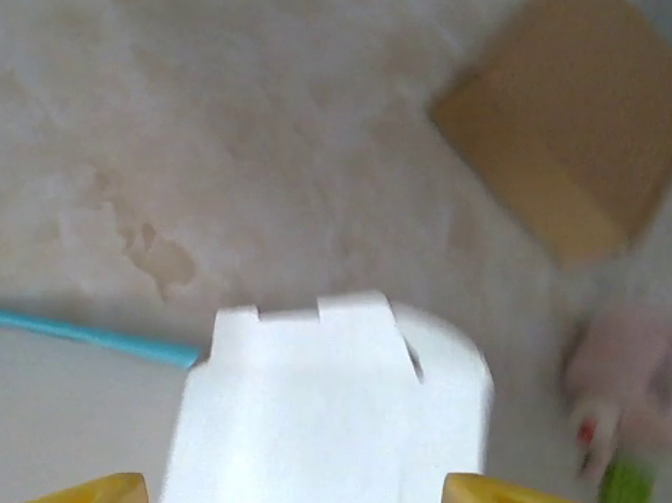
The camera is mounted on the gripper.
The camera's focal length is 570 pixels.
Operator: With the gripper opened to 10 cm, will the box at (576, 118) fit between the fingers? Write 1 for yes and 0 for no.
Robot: 0
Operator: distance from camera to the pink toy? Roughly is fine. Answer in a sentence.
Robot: The pink toy has a depth from the camera of 33 cm.
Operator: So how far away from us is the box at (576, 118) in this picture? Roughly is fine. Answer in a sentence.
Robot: The camera is separated from the box at (576, 118) by 36 cm.
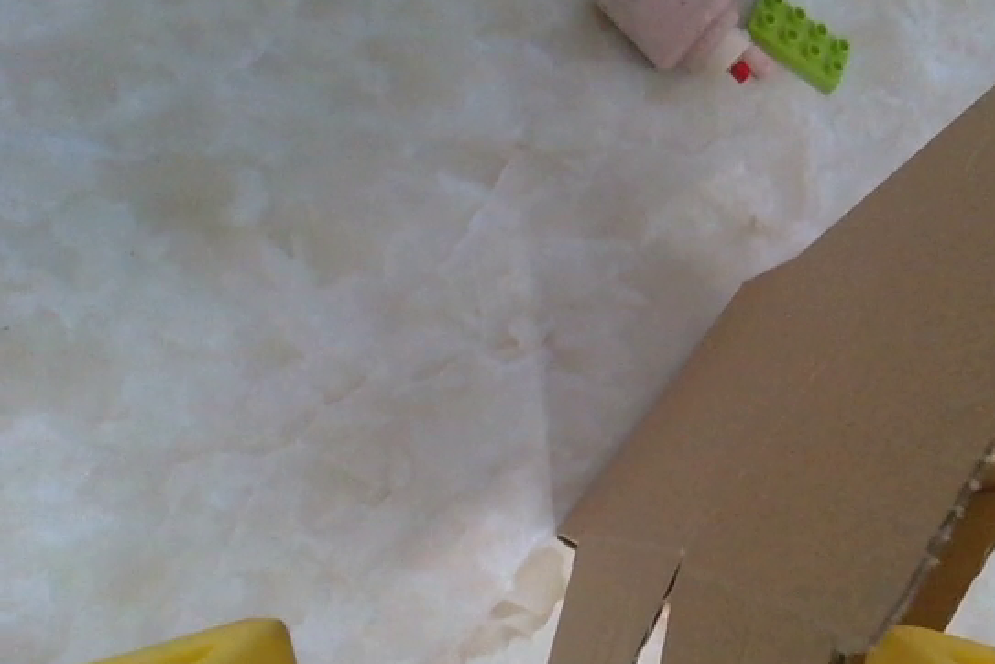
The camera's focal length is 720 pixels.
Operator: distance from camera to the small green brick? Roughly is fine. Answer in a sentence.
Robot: The small green brick has a depth from the camera of 41 cm.
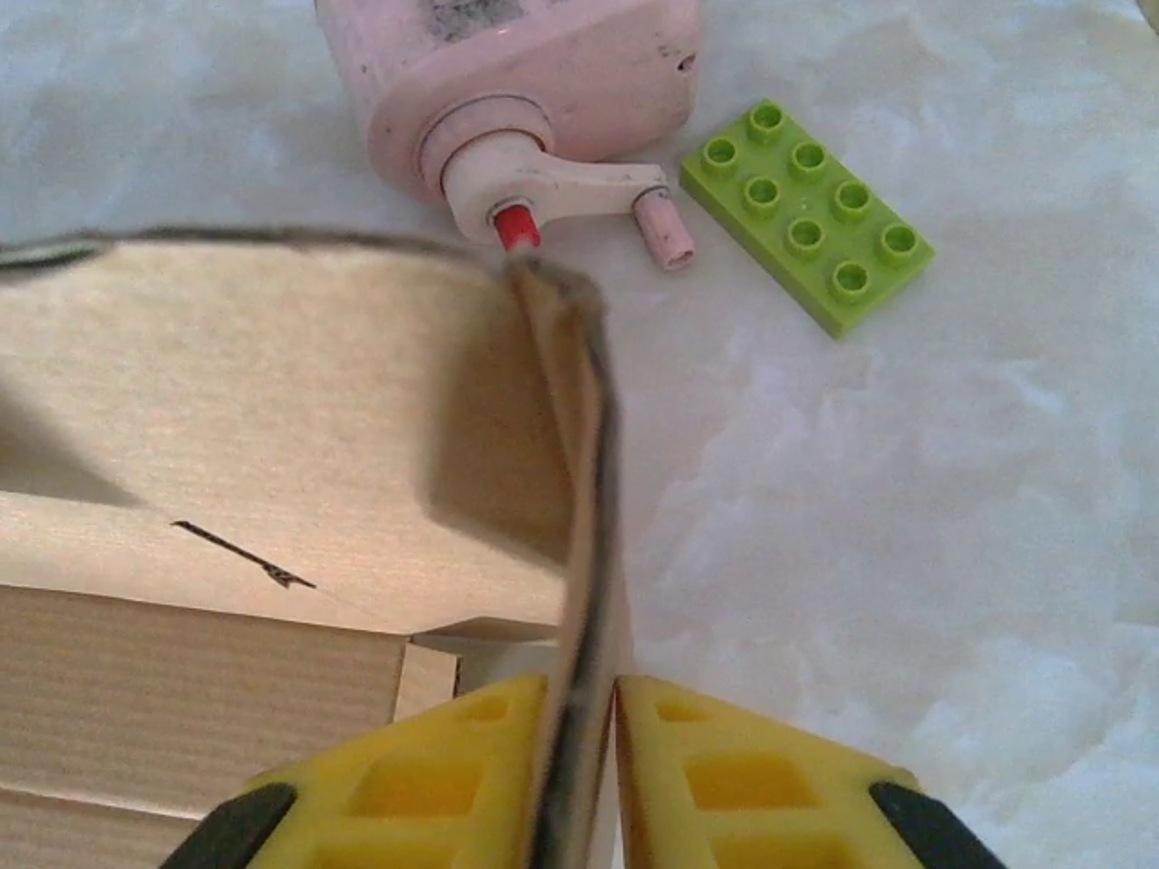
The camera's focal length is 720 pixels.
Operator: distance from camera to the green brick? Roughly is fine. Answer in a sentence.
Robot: The green brick has a depth from the camera of 18 cm.
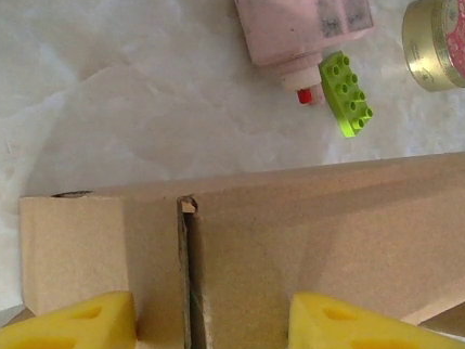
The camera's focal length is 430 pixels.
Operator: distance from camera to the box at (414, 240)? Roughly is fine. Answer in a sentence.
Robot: The box at (414, 240) has a depth from the camera of 12 cm.
